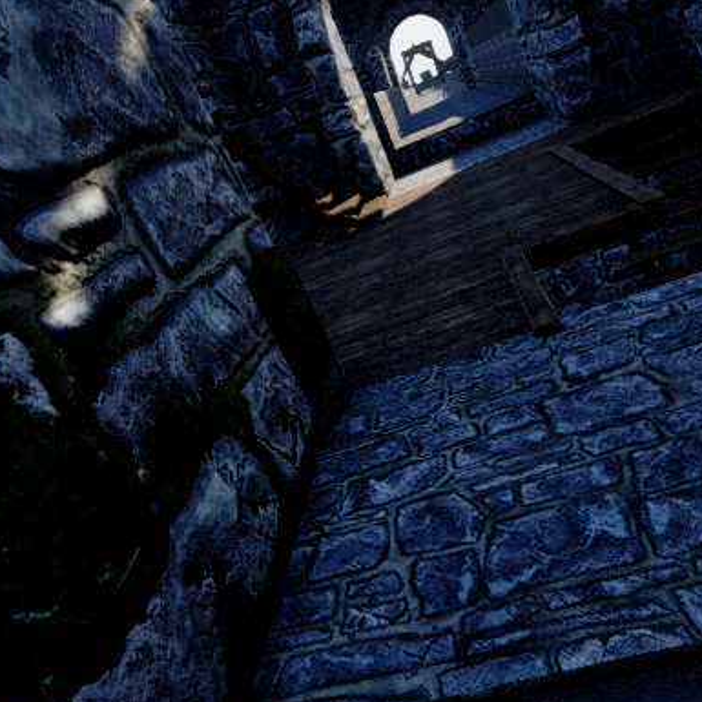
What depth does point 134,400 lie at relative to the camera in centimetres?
175

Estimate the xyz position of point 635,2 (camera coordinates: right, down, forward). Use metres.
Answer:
(3.83, -4.68, 7.33)

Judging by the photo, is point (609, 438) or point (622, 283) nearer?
point (609, 438)

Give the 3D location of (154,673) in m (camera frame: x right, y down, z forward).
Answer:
(-0.48, 0.79, 1.52)

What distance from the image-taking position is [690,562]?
1.57 metres

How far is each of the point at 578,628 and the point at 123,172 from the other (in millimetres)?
2025

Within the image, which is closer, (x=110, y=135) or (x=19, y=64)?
(x=19, y=64)

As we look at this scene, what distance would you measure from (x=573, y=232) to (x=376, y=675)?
3.38 m

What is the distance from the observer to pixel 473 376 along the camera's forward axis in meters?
3.01

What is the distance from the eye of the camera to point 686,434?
6.51 feet

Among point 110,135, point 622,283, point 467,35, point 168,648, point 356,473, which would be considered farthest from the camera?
point 467,35

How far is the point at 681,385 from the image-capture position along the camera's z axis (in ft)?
7.30

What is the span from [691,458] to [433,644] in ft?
3.37

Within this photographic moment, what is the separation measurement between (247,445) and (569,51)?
7.59 m

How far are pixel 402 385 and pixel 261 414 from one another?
103cm

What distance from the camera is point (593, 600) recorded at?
1.60 metres

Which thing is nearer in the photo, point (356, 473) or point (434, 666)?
point (434, 666)

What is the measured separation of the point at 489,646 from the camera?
5.35 ft

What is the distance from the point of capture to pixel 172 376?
77.4 inches

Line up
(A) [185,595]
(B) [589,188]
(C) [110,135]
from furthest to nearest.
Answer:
(B) [589,188], (C) [110,135], (A) [185,595]

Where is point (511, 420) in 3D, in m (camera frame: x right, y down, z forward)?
(0.71, 0.30, 2.52)

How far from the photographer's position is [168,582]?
1650mm

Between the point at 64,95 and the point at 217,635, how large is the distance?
1734 millimetres
